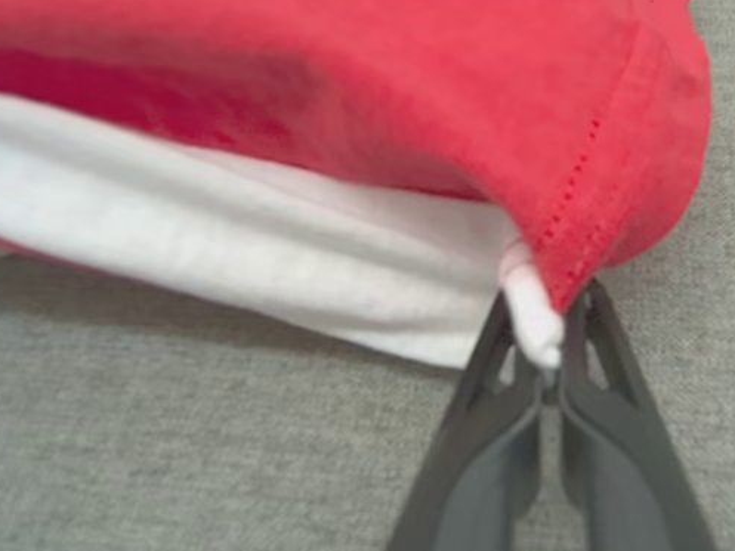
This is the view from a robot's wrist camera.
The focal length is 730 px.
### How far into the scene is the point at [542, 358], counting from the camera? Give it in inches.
The depth is 3.3 inches.

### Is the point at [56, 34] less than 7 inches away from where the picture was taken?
yes

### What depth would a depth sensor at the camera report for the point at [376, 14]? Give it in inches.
Estimated at 4.1 inches.

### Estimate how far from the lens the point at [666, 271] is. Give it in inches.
About 4.7 inches from the camera.

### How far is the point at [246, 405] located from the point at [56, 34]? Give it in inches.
It comes to 2.4 inches.

